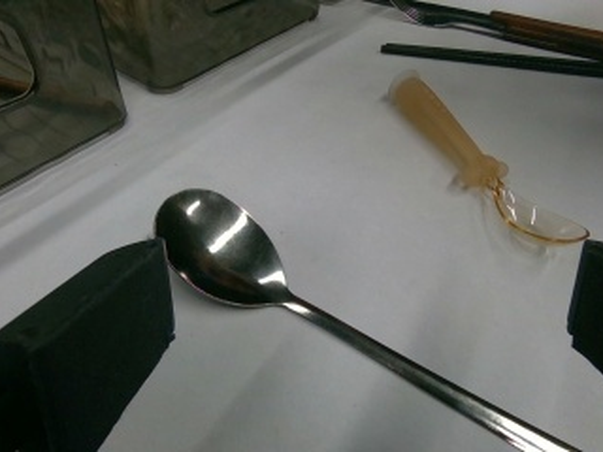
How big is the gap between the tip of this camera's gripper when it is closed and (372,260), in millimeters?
51

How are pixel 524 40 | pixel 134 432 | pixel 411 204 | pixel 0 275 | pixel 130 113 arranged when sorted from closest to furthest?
pixel 134 432, pixel 0 275, pixel 411 204, pixel 130 113, pixel 524 40

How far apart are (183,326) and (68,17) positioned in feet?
0.40

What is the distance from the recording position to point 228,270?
144 mm

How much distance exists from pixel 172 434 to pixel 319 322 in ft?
0.18

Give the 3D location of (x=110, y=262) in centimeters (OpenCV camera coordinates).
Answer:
(-3.3, 0.6, 7.4)

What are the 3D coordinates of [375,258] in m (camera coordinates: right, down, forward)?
(0.030, 0.013, 0.164)

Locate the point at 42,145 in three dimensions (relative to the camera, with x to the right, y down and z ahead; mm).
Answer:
(-104, -32, 173)

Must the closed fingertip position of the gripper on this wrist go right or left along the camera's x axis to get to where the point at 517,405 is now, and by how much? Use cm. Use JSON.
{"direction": "right", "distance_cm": 5.2}

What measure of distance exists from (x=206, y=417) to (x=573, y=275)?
0.506 feet

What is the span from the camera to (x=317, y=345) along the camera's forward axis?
0.14 metres

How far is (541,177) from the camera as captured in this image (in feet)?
0.67

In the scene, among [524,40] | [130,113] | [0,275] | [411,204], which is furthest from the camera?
[524,40]

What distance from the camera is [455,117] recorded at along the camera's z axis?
21.3 cm

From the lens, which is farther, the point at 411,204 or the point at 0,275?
the point at 411,204

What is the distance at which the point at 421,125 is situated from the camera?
0.709 ft

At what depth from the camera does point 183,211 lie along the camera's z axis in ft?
0.47

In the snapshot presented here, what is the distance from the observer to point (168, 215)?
14.4 centimetres

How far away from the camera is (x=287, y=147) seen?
20.2 centimetres

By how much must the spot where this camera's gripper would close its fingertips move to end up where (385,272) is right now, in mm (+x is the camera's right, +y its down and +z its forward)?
(15, 11, 47)

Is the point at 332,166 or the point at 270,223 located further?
the point at 332,166

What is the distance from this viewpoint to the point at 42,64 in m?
0.16

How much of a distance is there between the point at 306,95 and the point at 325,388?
0.537 feet

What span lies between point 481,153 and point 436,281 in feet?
0.26

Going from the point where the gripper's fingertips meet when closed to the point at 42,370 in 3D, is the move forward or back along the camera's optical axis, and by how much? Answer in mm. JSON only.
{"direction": "back", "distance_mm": 59}

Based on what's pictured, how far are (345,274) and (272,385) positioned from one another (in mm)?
50

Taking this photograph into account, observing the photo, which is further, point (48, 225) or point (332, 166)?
point (332, 166)
